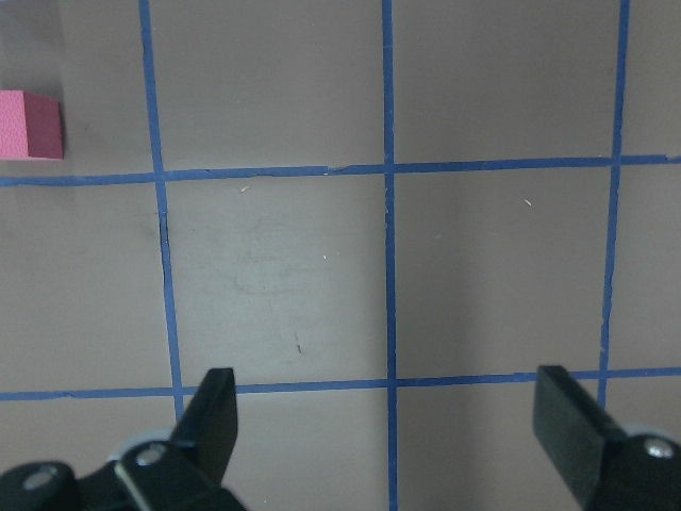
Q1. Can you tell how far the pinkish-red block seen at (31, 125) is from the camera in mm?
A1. The camera is 461 mm from the pinkish-red block seen at (31, 125).

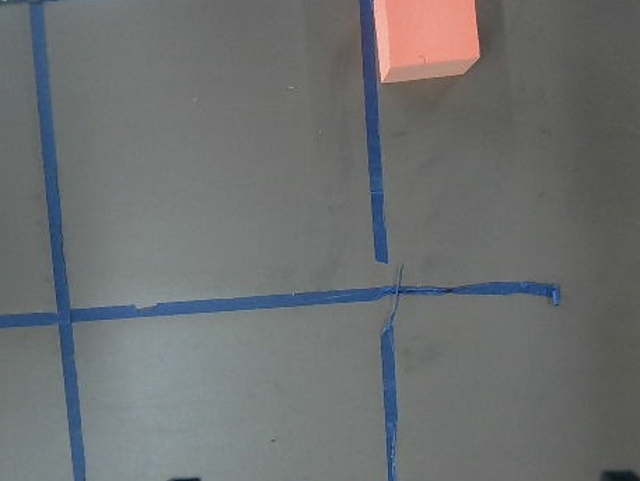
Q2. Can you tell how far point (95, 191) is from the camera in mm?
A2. The camera is 500 mm from point (95, 191).

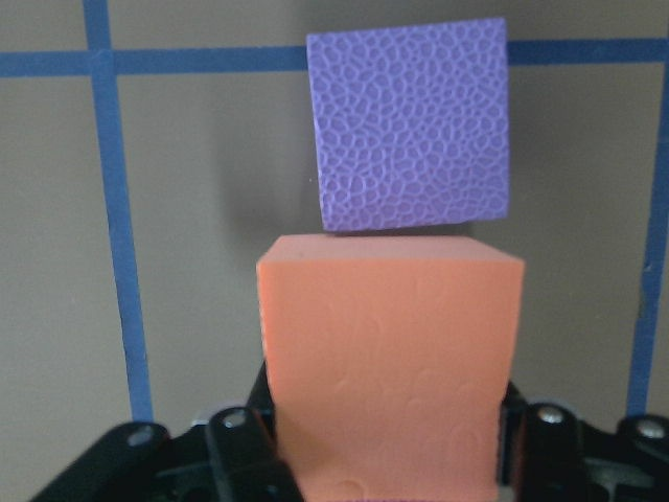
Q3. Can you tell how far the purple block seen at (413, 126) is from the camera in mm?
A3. The camera is 145 mm from the purple block seen at (413, 126).

